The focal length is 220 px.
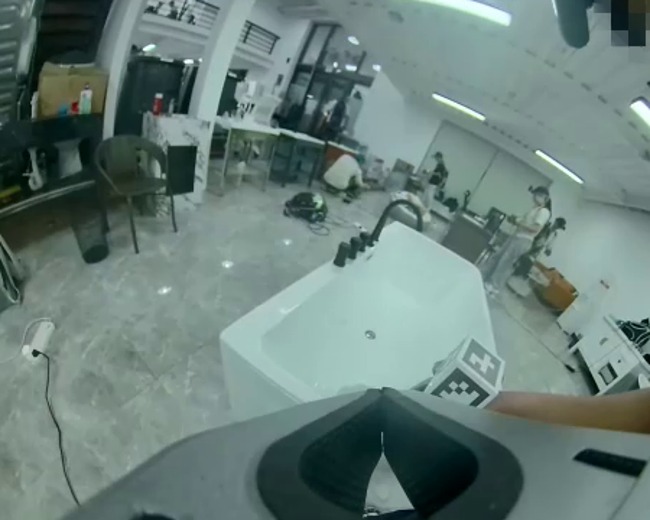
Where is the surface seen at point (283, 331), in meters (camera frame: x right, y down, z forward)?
(-0.112, 0.185, 0.564)

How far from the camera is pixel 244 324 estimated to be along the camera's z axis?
1.626ft

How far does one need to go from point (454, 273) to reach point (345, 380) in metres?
1.052

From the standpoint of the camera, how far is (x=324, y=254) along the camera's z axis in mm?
2036

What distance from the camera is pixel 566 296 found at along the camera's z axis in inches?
101.11

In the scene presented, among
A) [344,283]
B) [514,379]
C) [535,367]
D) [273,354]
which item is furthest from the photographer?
[535,367]

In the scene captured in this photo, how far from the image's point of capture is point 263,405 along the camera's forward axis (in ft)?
1.586

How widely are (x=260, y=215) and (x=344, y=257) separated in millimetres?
1747

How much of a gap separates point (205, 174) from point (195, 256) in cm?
97.7

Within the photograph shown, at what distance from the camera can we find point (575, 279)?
272.5cm

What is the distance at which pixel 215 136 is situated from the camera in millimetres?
2442

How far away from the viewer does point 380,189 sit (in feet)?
18.083

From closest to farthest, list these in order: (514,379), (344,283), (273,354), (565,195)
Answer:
(273,354) < (344,283) < (514,379) < (565,195)

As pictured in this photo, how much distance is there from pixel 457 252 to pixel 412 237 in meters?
1.099

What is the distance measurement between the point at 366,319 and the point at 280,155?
290.1cm

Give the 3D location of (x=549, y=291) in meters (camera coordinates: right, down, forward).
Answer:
(4.359, 0.523, 2.869)

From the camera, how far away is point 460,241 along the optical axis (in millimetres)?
2120

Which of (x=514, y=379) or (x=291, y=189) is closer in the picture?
(x=514, y=379)

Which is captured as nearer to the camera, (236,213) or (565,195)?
(236,213)

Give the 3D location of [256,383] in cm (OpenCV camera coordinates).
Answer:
(-16.1, 26.6, 44.2)

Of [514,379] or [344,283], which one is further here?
[514,379]

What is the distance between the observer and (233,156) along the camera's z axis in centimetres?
295.3

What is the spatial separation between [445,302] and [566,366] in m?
2.387
